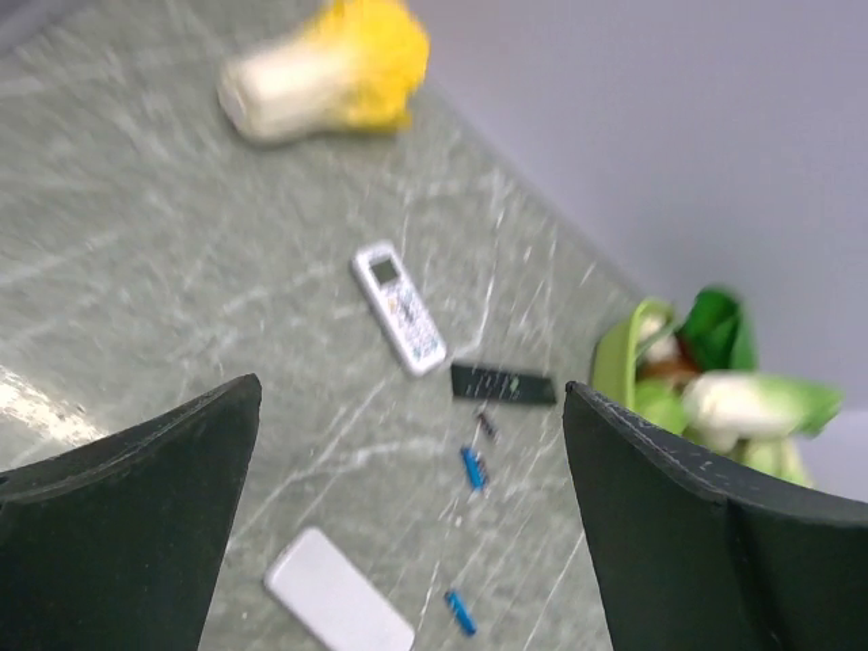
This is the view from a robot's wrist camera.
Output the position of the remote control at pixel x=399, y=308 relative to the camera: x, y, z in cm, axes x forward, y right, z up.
(51.7, -3.2, 2.0)

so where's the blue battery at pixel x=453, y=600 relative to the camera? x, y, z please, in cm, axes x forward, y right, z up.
(47.9, 1.9, -24.6)

